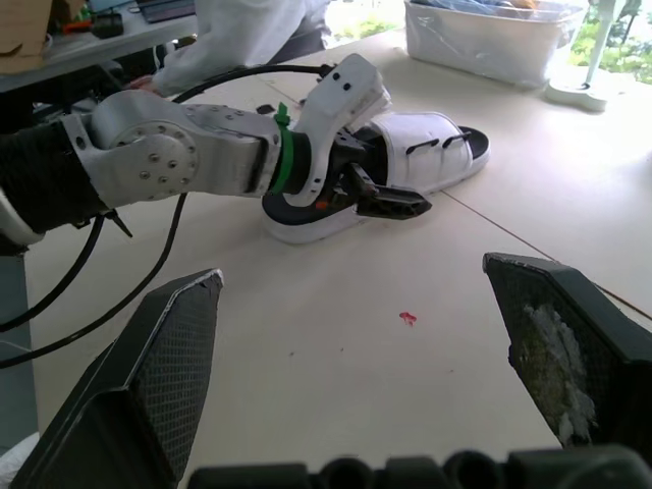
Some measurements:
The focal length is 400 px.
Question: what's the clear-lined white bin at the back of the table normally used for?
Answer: it's used for holding and storing things.

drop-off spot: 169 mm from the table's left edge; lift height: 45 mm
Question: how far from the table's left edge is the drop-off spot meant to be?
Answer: 169 mm

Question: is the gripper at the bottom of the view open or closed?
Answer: it's open

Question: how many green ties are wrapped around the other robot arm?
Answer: just one

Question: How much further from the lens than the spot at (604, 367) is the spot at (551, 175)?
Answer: Around 34.1 cm

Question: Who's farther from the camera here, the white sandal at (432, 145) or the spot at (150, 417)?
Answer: The white sandal at (432, 145)

